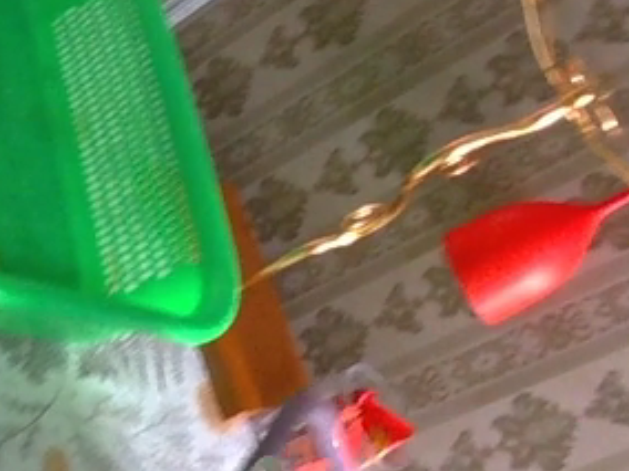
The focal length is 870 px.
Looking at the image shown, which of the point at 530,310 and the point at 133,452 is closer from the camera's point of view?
the point at 133,452

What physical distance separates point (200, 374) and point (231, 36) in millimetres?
386

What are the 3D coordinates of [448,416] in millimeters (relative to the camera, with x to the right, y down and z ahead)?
(117, 159, 770)

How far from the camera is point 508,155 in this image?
75.5 centimetres

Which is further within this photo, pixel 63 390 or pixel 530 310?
pixel 530 310

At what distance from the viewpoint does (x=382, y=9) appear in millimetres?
808

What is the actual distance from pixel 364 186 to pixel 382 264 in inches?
2.92

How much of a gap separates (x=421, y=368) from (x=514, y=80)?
10.48 inches

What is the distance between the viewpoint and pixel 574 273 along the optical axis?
2.393 feet

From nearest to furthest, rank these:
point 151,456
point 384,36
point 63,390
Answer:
point 63,390, point 151,456, point 384,36

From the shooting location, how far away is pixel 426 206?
78.6 cm

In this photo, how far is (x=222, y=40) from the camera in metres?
0.882

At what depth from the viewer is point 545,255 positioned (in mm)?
679

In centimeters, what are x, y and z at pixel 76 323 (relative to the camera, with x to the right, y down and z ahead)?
(-13.1, 4.8, 46.9)

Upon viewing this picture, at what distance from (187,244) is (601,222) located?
35.6cm

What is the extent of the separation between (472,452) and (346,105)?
0.335 metres

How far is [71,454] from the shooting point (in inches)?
19.48

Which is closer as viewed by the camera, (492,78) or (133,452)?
(133,452)

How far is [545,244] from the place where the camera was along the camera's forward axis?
678 mm

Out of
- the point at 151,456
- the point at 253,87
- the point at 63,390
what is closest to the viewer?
the point at 63,390

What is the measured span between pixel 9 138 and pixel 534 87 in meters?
0.437

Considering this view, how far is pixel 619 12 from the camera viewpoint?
0.721 meters

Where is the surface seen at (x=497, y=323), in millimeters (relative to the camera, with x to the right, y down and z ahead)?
(156, 75, 753)
